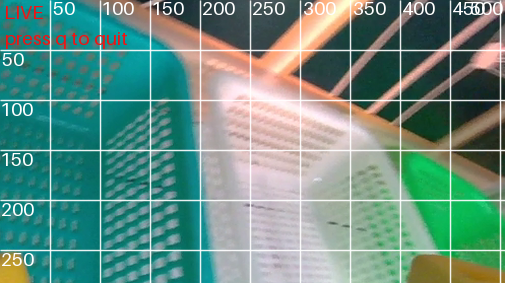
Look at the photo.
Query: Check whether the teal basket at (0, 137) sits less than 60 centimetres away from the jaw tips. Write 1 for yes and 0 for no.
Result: 1
